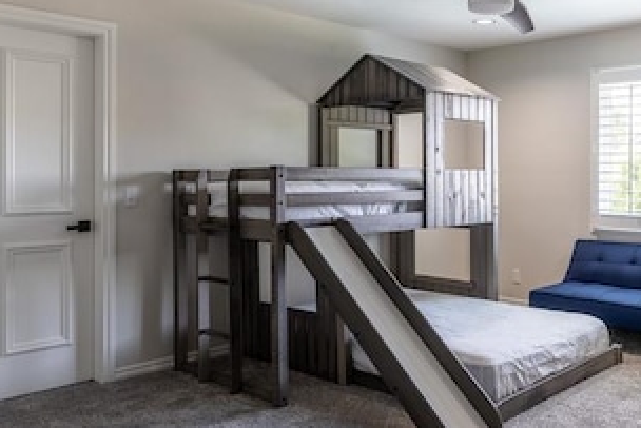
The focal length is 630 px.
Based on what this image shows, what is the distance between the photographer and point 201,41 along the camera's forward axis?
4.49m

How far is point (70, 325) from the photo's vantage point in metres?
4.20

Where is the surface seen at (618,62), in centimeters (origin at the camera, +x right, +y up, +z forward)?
(252, 128, 497)

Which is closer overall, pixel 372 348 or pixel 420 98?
pixel 372 348

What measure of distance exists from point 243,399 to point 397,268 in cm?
214

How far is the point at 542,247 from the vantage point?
5623mm

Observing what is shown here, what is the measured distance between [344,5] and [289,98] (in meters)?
0.83

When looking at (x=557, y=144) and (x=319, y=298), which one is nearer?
(x=319, y=298)

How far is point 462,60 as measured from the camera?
20.2 feet

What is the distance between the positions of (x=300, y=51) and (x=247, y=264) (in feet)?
5.66

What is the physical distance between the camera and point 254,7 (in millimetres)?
4711

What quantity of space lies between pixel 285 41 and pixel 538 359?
2981 mm

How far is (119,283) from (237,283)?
81 centimetres

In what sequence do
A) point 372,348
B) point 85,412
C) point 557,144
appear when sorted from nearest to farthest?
point 372,348, point 85,412, point 557,144

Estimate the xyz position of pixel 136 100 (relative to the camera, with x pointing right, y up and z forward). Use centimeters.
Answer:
(-114, 73, 423)

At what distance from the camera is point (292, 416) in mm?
3481

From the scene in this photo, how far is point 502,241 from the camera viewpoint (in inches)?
234

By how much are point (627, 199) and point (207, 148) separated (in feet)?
11.0

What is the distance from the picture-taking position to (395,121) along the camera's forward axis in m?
5.57

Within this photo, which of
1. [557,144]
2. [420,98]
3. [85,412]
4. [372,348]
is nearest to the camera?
[372,348]

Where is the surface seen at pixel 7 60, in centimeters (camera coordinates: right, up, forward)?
(-174, 89, 387)

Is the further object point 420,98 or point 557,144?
point 557,144

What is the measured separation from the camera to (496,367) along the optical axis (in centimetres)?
323
